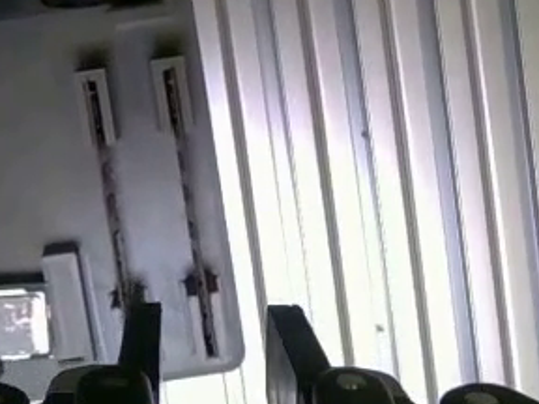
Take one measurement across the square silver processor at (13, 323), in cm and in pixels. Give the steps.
True size ≈ 3.5 cm
Edge pixels: (13, 287), (13, 360)
Size in pixels = 360 − 287 = 73 px
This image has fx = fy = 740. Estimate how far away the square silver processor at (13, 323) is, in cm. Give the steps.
Distance from the camera = focal length × true size ÷ size in pixels = 740 × 3.5 ÷ 73 = 35.5 cm
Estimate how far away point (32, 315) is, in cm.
35.1
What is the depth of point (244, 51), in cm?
36.1
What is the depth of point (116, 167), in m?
0.358
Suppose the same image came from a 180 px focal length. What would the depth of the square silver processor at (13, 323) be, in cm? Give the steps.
Distance from the camera = focal length × true size ÷ size in pixels = 180 × 3.5 ÷ 73 = 8.6 cm
